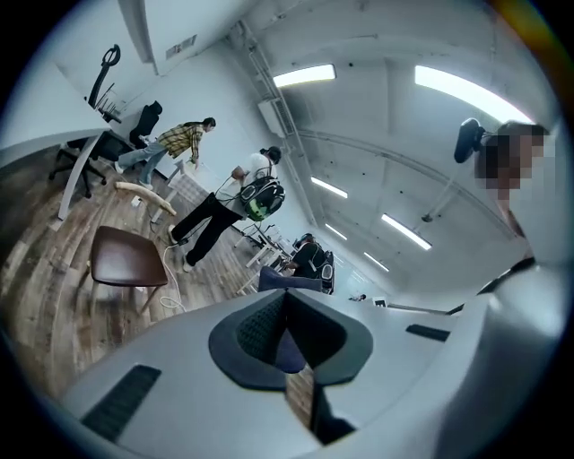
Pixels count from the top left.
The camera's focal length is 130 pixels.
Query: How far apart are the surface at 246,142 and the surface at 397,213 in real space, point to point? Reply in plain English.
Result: Taking depth into account, the surface at 246,142 and the surface at 397,213 are 4.40 meters apart.
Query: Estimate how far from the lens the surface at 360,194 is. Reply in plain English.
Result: The range from the camera to the surface at 360,194 is 3.69 meters.
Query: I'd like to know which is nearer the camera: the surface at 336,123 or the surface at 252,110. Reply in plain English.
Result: Of the surface at 336,123 and the surface at 252,110, nearest the camera position is the surface at 336,123.
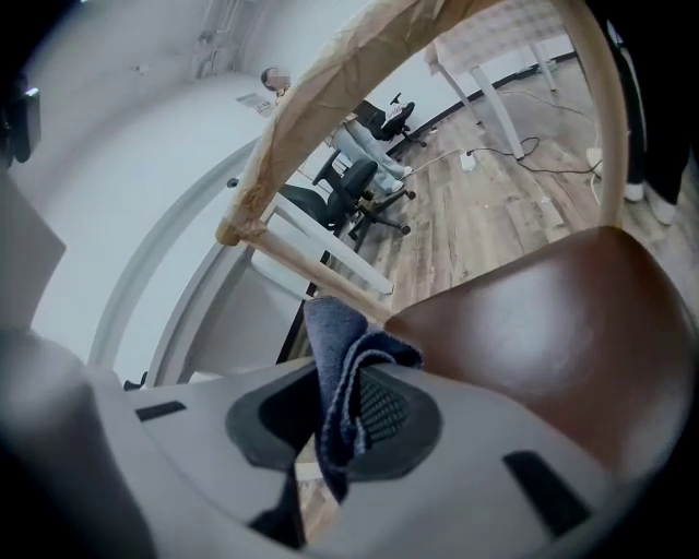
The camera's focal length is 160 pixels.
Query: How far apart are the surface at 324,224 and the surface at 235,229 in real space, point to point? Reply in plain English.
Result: Taking depth into account, the surface at 324,224 and the surface at 235,229 are 1.02 meters apart.
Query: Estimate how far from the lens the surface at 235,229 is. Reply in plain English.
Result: The range from the camera to the surface at 235,229 is 0.15 meters.
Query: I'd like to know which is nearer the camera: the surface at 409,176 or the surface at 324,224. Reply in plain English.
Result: Of the surface at 409,176 and the surface at 324,224, nearest the camera position is the surface at 324,224.
